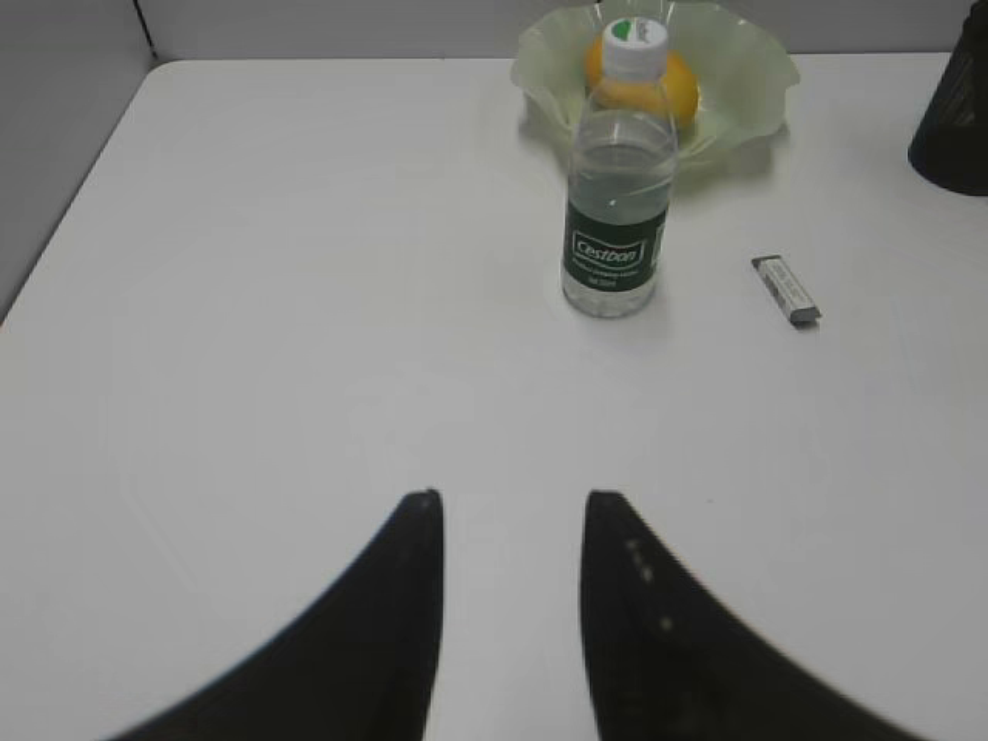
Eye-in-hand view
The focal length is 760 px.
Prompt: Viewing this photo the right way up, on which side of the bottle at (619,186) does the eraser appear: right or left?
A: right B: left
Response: A

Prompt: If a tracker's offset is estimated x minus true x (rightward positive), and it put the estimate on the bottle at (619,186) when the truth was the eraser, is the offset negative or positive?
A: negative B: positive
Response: A

